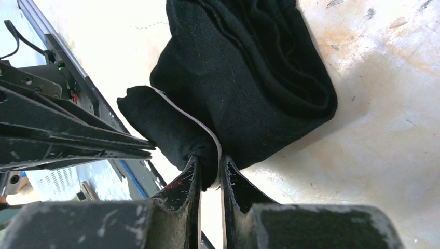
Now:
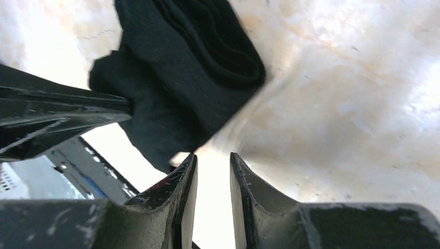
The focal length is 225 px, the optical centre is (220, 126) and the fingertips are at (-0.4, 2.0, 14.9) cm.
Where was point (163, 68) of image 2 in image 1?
[209, 82]
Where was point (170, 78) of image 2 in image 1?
[215, 93]
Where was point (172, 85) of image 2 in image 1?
[216, 102]
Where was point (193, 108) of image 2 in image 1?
[236, 131]
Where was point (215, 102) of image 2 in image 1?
[266, 129]
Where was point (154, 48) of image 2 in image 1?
[202, 61]
